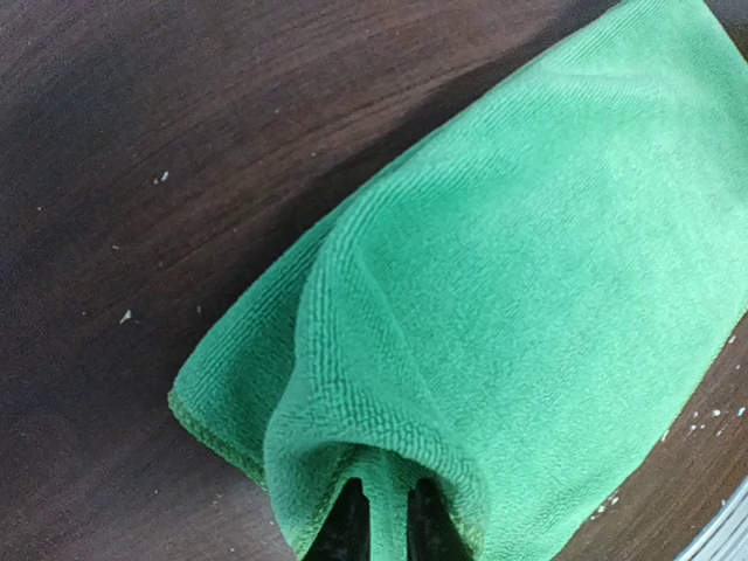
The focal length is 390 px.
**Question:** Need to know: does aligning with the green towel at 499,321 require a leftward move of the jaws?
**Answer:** nope

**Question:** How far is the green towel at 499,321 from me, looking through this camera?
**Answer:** ~12 centimetres

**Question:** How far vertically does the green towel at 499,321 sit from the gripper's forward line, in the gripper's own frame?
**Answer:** up by 3 centimetres

